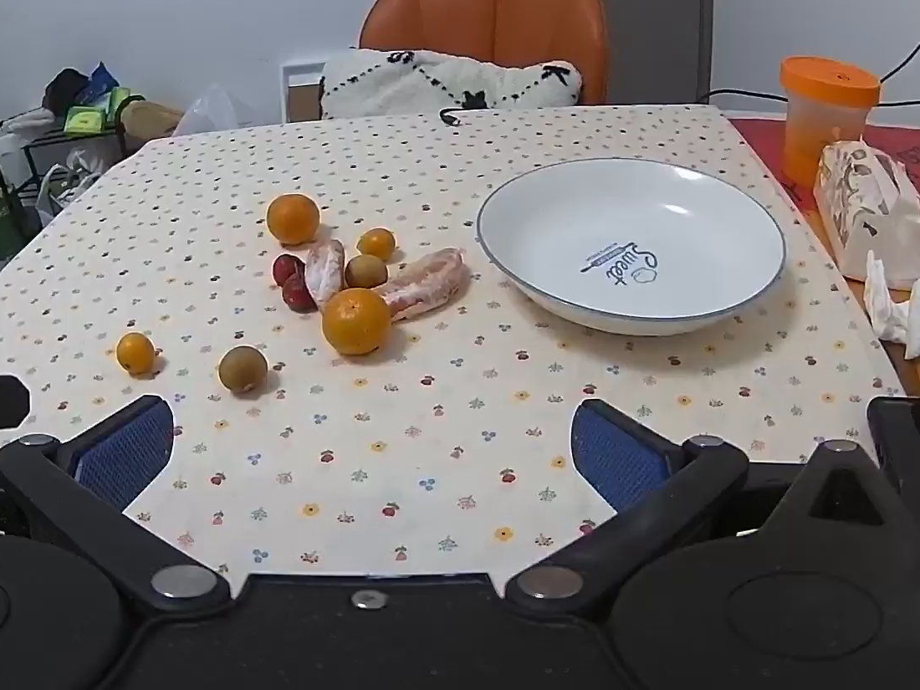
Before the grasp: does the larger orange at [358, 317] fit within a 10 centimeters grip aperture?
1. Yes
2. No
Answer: 1
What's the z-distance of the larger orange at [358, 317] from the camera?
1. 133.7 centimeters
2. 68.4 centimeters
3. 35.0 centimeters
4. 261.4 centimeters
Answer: 3
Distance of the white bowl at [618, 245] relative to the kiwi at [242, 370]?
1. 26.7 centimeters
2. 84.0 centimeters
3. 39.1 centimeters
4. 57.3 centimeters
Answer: 1
